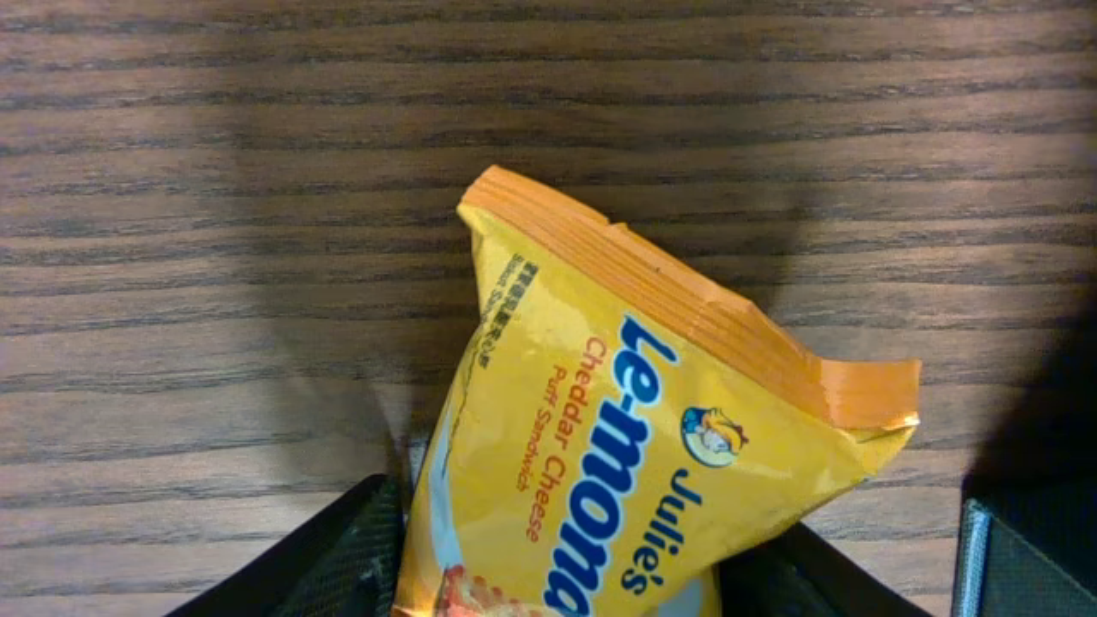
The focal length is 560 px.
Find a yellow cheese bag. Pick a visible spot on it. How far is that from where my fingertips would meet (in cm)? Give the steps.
Where the fingertips would meet: at (546, 506), depth ≈ 9.5 cm
Yellow cheese bag: at (653, 431), depth ≈ 6.3 cm
Ahead = object depth - fingertip depth = 6.3 - 9.5 = -3.2 cm
Right of the fingertips ≈ 1.2 cm
Down from the fingertips ≈ -2.0 cm
Straight-line distance = √(ahead² + right² + down²) = √((-3.2)² + 1.2² + (-2.0)²) = 4.0 cm
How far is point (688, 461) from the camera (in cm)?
6.2
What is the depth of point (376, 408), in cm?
9.5
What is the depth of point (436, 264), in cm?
8.8
